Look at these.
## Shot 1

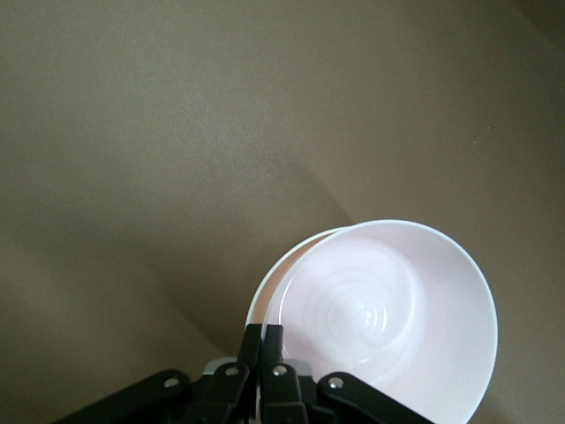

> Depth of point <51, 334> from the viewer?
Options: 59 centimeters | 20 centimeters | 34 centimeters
20 centimeters
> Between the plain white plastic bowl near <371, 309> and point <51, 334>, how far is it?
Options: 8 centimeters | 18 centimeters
18 centimeters
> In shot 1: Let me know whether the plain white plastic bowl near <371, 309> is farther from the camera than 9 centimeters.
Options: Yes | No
Yes
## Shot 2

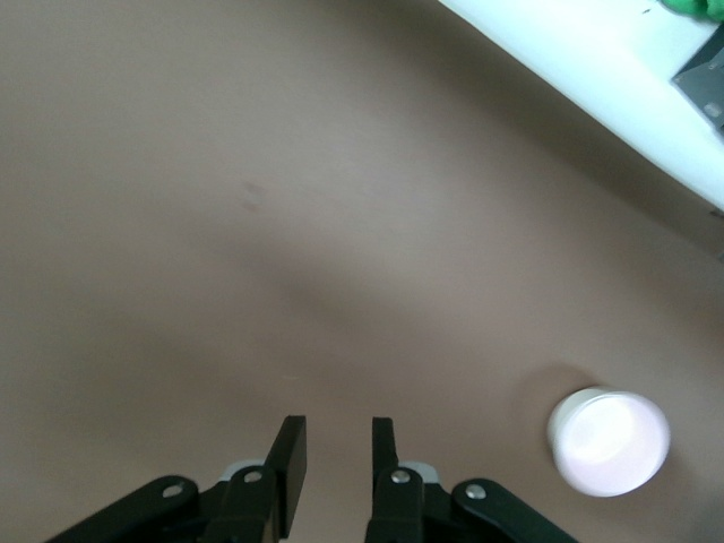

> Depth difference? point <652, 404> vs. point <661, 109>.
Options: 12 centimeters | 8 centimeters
8 centimeters
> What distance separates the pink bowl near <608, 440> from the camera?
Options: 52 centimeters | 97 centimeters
52 centimeters
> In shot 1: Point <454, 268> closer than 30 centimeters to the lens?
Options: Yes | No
Yes
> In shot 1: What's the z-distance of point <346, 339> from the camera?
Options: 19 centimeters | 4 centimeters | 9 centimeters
19 centimeters
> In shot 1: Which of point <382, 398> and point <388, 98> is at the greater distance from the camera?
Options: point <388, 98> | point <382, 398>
point <388, 98>
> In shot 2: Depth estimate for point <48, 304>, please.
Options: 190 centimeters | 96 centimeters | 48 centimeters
48 centimeters
